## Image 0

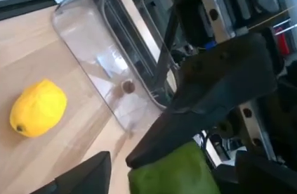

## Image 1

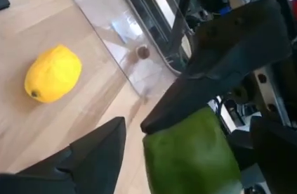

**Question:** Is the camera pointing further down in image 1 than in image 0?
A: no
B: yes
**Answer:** B: yes

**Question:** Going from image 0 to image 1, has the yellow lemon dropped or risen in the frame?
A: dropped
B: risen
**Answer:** B: risen

